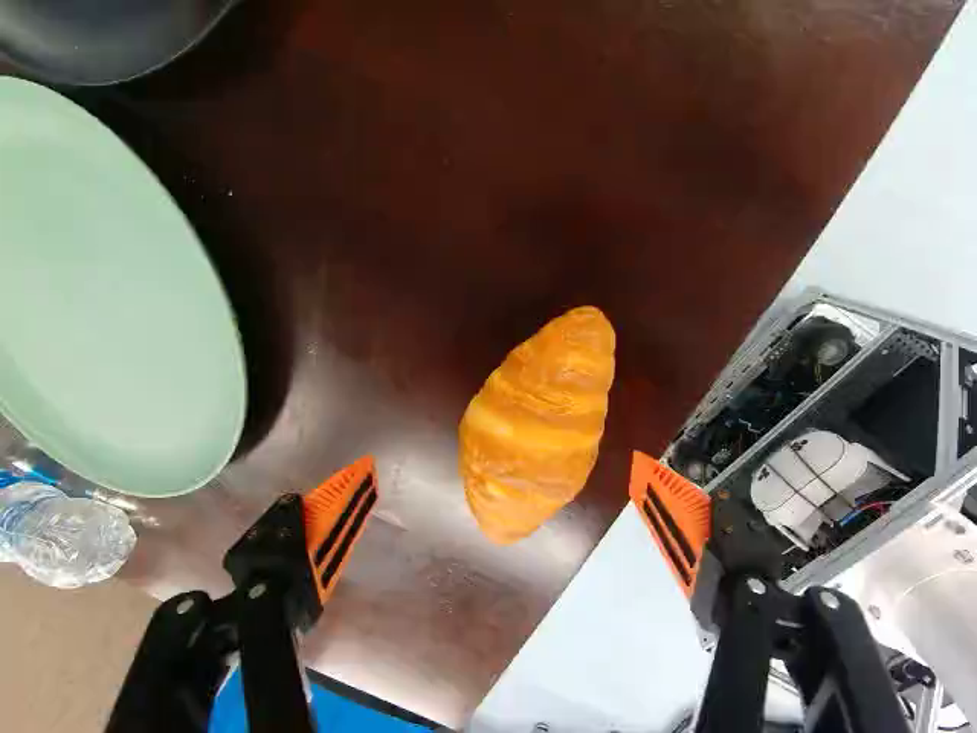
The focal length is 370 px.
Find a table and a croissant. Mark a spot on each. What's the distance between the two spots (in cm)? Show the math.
Table: pixel (382, 168), depth ≈ 16.7 cm
Croissant: pixel (539, 425), depth ≈ 15.9 cm
Gap across the image ≈ 13.7 cm
Depth gap = 16.7 − 15.9 = 0.8 cm
Straight-line distance = √(gap across the image² + depth gap²) = √(13.7² + 0.8²) = 13.7 cm
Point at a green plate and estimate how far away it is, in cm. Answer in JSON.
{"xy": [115, 290], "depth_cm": 20.9}
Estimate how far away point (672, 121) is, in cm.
14.3
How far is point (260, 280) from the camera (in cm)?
19.9
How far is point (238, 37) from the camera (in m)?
0.154
